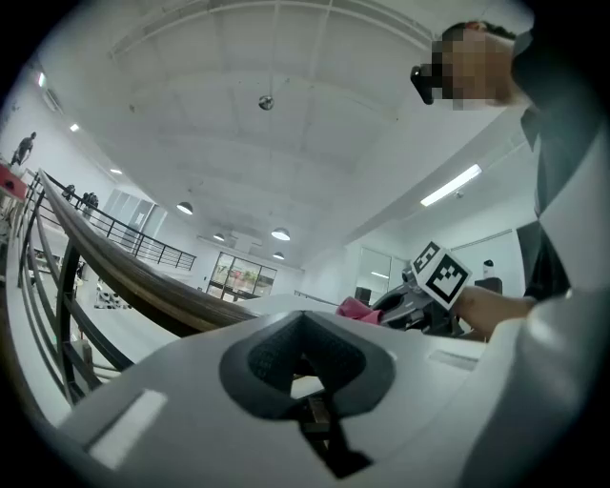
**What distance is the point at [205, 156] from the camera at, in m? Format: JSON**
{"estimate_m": 2.961}

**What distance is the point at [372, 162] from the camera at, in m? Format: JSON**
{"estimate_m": 1.977}

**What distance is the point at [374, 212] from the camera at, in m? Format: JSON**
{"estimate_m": 1.622}

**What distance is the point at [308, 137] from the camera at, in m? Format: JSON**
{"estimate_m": 2.250}

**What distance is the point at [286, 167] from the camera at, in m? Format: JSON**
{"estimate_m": 2.985}

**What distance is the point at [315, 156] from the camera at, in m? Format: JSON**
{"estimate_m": 2.606}

